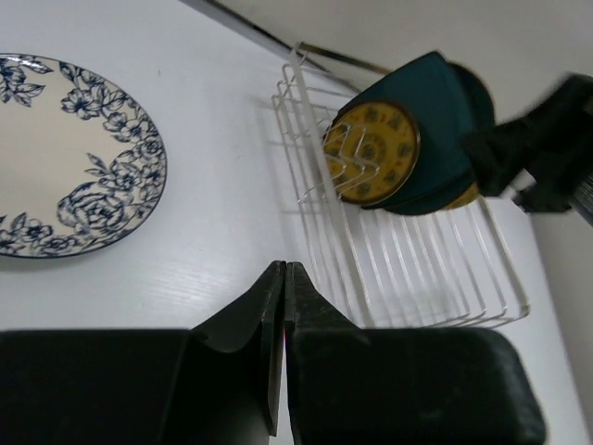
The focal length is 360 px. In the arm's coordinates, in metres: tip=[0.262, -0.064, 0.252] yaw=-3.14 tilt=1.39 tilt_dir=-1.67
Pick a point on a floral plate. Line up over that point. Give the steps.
Floral plate: pixel (83, 158)
Going straight down, the gripper lands at: (161, 349)
Error right in the picture ≈ -0.107 m
Error up in the picture ≈ 0.174 m
Picture right, in the arm's axes = (cos(yaw), sin(yaw)) = (cos(-3.14), sin(-3.14)) = (-1.000, -0.002)
Picture up, in the arm's axes = (-sin(yaw), cos(yaw)) = (0.002, -1.000)
Move = error right × picture right + error up × picture up = -0.107 × (-1.000, -0.002) + 0.174 × (0.002, -1.000) = (0.107, -0.174) m
Target = tip + move = (0.262, -0.064) + (0.107, -0.174) = (0.369, -0.238) m
Length of the move = √(0.107² + (-0.174)²) = 0.204 m
Lined up to begin with (within 0.02 m)? 0.204 ≥ 0.02, so no
